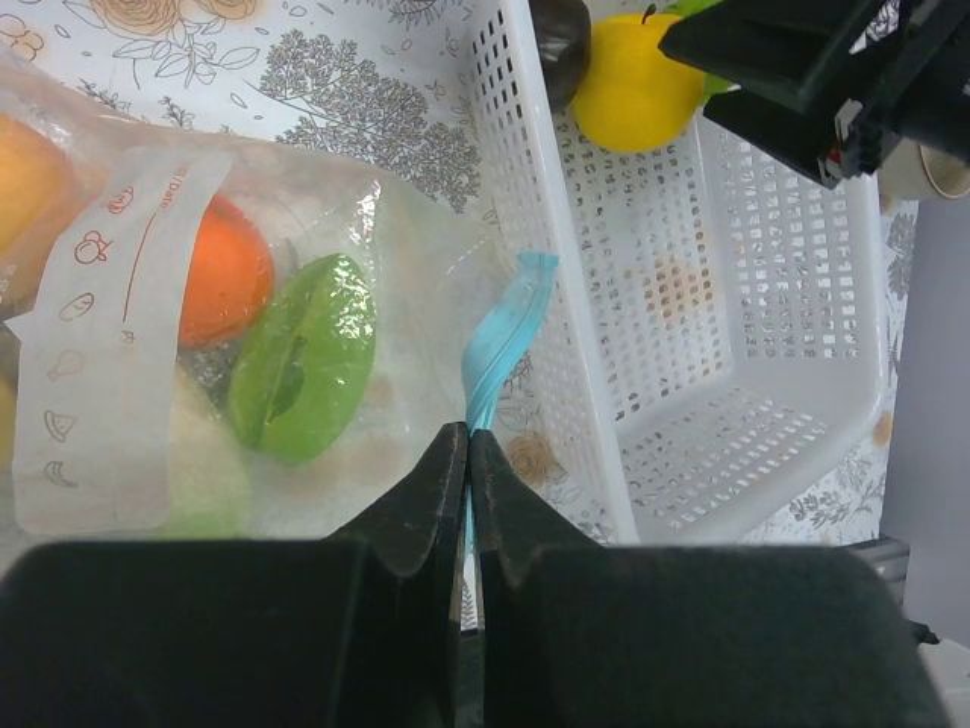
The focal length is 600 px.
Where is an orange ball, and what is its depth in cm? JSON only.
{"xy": [231, 269], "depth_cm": 24.0}
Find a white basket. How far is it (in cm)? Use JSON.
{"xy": [708, 360], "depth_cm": 47.1}
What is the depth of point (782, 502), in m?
0.360
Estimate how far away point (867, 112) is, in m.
0.245
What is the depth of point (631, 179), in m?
0.411
